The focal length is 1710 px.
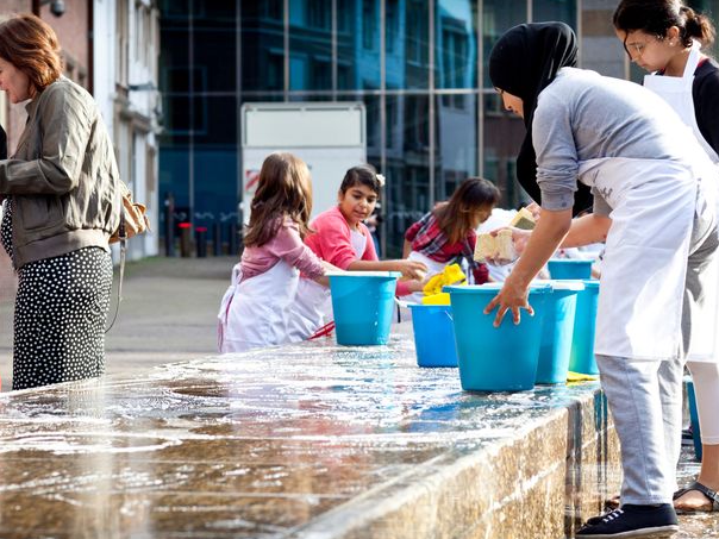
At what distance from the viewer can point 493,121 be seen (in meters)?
37.0

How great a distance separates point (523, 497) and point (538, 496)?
0.23 metres

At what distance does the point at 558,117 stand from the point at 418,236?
13.9ft

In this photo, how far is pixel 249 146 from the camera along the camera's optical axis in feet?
92.9

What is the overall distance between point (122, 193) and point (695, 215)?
2084mm

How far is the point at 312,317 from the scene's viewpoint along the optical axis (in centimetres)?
781

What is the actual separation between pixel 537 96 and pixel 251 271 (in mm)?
3057

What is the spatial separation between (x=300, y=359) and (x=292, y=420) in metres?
1.97

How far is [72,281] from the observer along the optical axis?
5558 millimetres

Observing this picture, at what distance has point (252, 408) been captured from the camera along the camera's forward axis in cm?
469

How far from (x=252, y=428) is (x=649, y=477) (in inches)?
45.9

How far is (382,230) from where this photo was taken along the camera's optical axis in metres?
36.9

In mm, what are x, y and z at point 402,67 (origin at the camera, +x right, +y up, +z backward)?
(947, 4411, -37311)

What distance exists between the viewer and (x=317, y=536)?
8.97 ft

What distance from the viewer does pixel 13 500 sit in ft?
10.4

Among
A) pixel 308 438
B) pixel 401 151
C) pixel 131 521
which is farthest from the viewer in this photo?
pixel 401 151

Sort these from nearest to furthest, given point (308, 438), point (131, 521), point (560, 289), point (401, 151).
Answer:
point (131, 521) → point (308, 438) → point (560, 289) → point (401, 151)

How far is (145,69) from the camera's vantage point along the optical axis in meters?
37.7

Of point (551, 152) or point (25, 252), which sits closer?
point (551, 152)

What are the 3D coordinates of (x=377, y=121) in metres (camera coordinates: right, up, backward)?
(0.40, 3.22, -37.38)

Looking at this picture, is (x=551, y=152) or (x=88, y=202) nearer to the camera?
(x=551, y=152)

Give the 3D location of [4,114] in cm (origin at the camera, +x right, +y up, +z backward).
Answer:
(-440, 192, -2120)

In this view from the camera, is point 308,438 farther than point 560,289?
No
